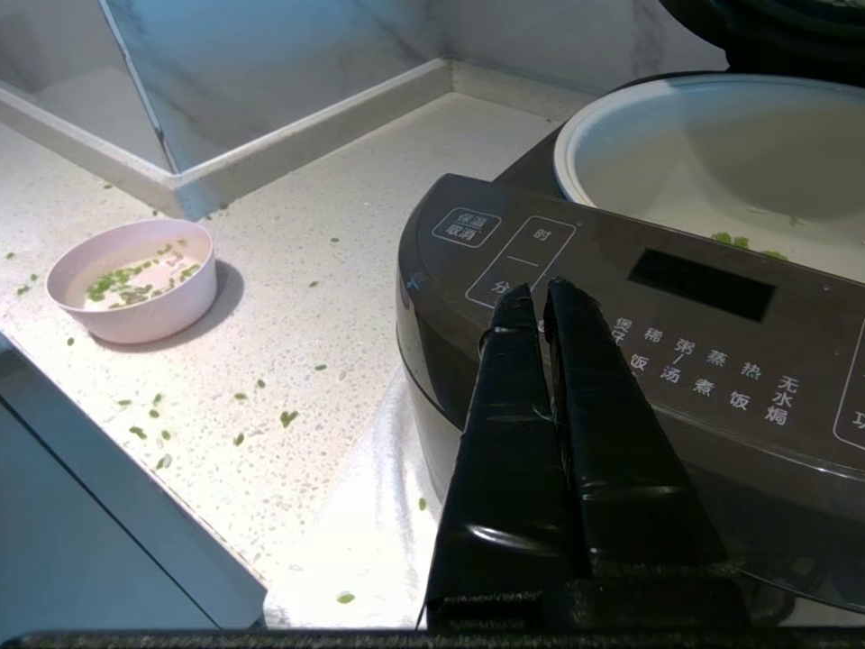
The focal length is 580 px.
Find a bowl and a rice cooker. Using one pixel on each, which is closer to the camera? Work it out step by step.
Bowl: pixel (130, 282), depth ≈ 44.5 cm
Rice cooker: pixel (811, 228), depth ≈ 37.0 cm
Compare the depths: 37.0 < 44.5
Closer: rice cooker
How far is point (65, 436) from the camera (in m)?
0.557
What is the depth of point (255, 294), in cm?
43.7
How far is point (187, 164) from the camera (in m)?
0.534
